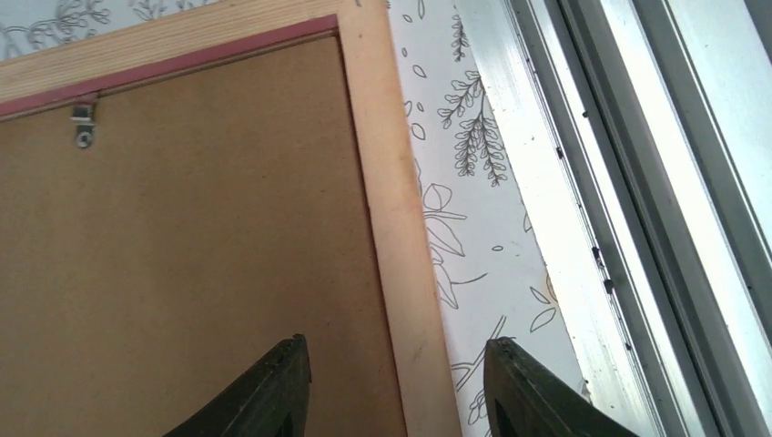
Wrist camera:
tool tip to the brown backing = 91 millimetres
